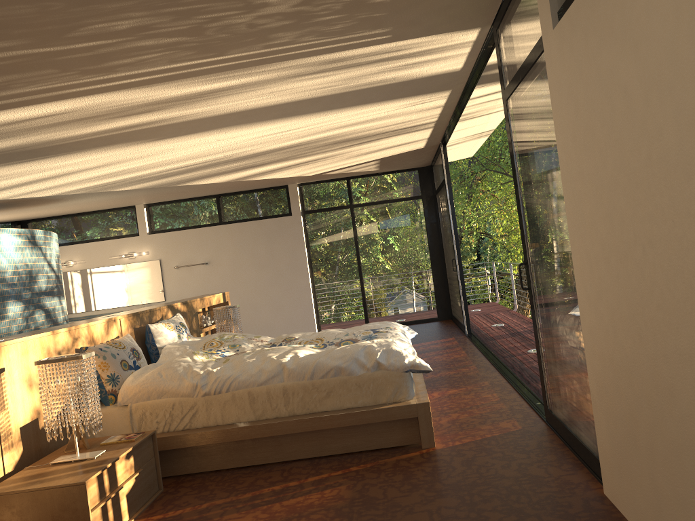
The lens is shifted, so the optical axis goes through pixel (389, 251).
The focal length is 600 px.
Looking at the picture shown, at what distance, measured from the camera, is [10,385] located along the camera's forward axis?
9.95 feet

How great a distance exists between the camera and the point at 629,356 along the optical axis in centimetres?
210

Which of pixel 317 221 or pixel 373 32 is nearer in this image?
pixel 373 32

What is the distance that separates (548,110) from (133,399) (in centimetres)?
289

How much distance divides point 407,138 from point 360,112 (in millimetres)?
1850

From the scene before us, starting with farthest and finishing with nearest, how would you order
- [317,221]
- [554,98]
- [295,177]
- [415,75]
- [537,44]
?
[317,221]
[295,177]
[415,75]
[537,44]
[554,98]

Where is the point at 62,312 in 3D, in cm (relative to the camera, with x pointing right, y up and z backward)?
(-278, -52, -510)

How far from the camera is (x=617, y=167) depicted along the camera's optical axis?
1.98 meters

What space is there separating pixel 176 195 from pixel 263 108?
4.14 m

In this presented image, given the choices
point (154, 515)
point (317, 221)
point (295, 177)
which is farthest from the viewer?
point (317, 221)

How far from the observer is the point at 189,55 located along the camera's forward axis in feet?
9.38

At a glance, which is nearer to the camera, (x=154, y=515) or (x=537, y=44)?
(x=537, y=44)

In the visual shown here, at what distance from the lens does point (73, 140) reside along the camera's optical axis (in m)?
3.55

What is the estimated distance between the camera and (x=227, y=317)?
6010mm

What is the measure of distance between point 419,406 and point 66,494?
71.9 inches

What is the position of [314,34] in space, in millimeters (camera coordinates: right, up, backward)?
(-379, 1103, -3044)

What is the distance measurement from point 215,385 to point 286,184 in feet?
20.2

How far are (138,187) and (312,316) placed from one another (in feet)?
15.3

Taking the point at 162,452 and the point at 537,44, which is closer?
the point at 537,44

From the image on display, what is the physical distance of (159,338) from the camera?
180 inches

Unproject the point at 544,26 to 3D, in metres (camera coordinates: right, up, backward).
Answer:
(0.66, 0.96, -2.57)

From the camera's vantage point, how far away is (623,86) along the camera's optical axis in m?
1.85

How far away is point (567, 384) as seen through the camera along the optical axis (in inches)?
122
